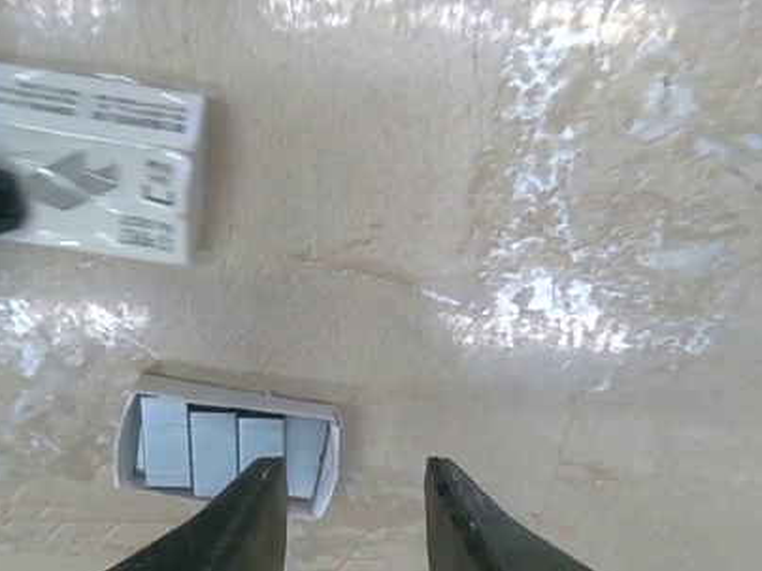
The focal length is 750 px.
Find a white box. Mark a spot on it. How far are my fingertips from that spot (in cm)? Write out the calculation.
Where the fingertips would meet: at (354, 475), depth ≈ 14.9 cm
White box: at (106, 153), depth ≈ 17.9 cm
Ahead = object depth − fingertip depth = 17.9 − 14.9 = 3.0 cm
Right of the fingertips ≈ -6.1 cm
Down from the fingertips ≈ -7.4 cm
Distance = √(ahead² + right² + down²) = √(3.0² + (-6.1)² + (-7.4)²) = 10.0 cm
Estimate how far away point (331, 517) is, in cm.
22.2
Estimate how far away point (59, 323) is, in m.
0.199
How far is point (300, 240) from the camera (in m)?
0.192
